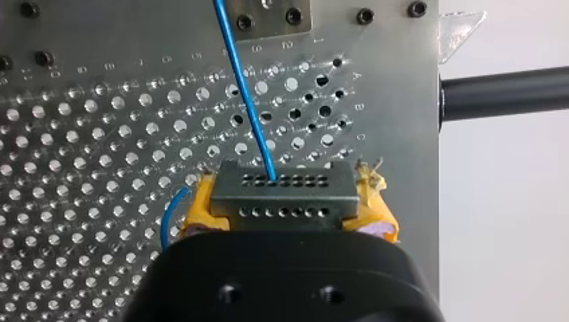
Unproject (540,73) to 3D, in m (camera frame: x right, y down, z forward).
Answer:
(0.180, -0.065, 0.283)

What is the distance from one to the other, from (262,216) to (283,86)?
16.1 cm

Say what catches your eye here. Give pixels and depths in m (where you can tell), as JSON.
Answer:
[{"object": "blue cable", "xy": [244, 86]}, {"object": "grey connector", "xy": [282, 184], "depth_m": 0.124}]

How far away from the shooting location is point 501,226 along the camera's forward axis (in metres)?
0.320

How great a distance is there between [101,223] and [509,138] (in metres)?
0.314

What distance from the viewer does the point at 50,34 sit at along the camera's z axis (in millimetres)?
268

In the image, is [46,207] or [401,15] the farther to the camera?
[46,207]

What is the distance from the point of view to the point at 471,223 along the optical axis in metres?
0.322

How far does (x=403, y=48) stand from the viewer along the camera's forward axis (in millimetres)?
252

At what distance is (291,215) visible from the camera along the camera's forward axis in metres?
0.119

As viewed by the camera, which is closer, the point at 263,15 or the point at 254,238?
the point at 254,238

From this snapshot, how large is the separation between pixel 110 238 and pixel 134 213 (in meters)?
0.031

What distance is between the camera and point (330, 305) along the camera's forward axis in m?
0.071

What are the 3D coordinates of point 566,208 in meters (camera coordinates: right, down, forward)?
(0.218, 0.033, 0.310)

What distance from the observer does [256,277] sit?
77mm

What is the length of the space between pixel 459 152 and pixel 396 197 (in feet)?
0.217

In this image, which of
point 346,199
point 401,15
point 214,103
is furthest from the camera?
point 214,103

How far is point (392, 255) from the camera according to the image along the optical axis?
0.084m
